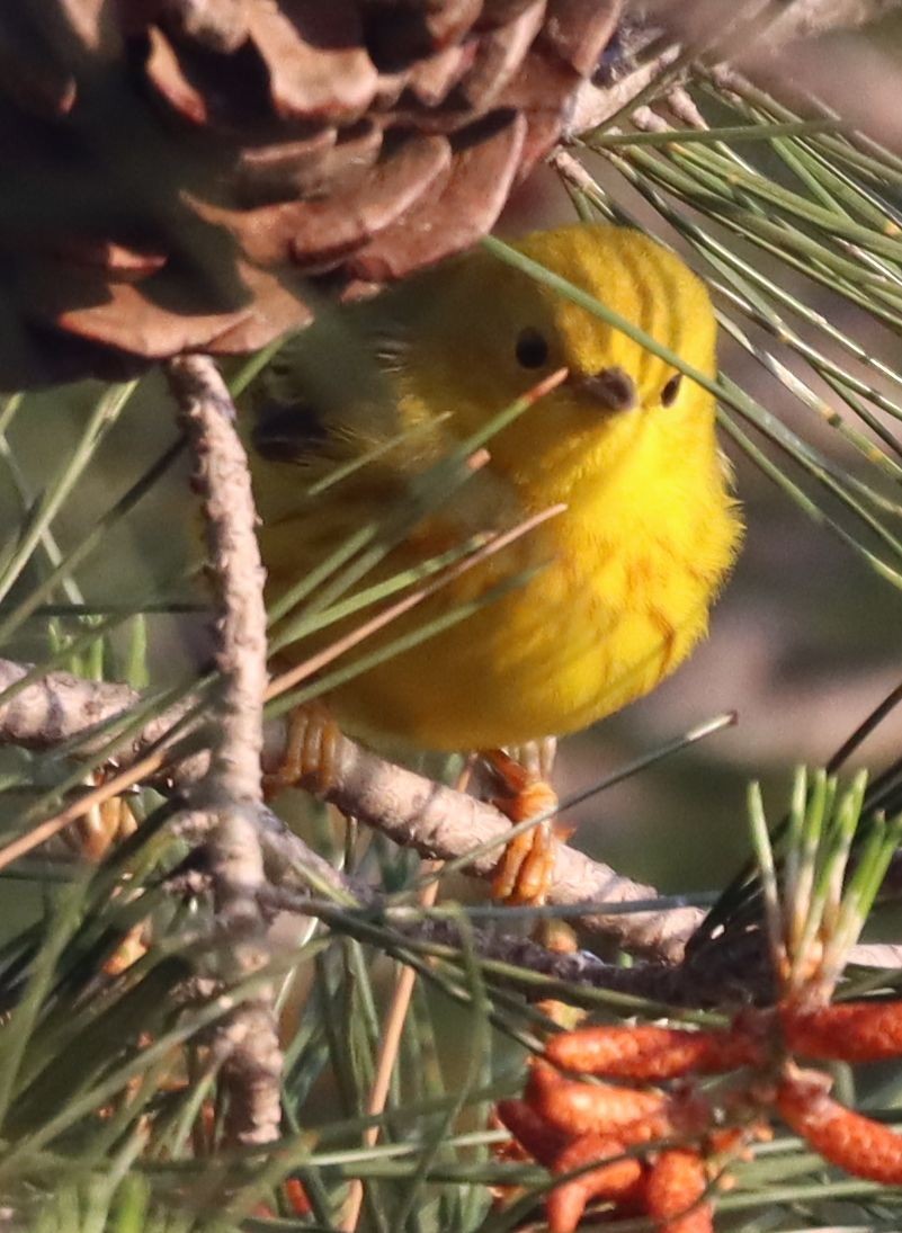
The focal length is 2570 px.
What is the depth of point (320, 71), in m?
0.249
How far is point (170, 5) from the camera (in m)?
0.246
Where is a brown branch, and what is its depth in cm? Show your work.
Location: (231, 744)
Endpoints: (212, 363), (256, 1140)
Span in pixels = sqrt((256 - 212)**2 + (1140 - 363)**2) = 778 px
Physical span ~ 7.6 cm
Distance = focal length * physical span / span in pixels = 2570 * 7.6 / 778 = 25.1 cm
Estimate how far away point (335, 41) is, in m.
0.250
